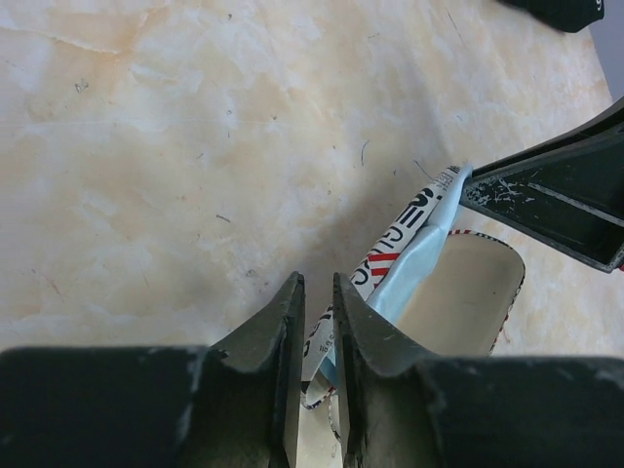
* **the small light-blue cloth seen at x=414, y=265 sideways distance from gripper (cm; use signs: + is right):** 4.6
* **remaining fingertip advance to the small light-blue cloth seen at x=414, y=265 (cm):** 2.6
